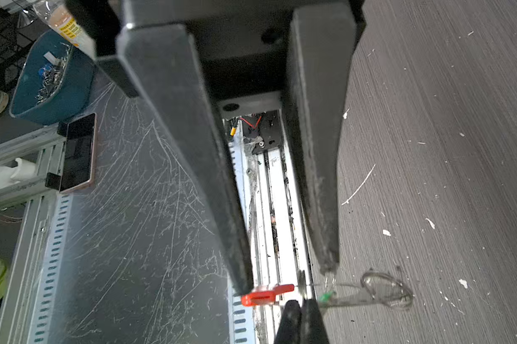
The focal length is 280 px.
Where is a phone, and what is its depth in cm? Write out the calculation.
Pixel: (77, 178)
Opposite edges: (72, 190), (88, 115)
Size in the image = √((88 − 72)² + (190 − 115)²) = 77 px
Actual size ≈ 16.2 cm
Depth = focal length × actual size ÷ size in the image = 280 × 16.2 ÷ 77 = 58.9 cm
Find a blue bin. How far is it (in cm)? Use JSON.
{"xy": [66, 103], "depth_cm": 61.0}
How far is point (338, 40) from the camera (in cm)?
9.6
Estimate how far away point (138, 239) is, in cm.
49.3
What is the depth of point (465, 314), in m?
0.339
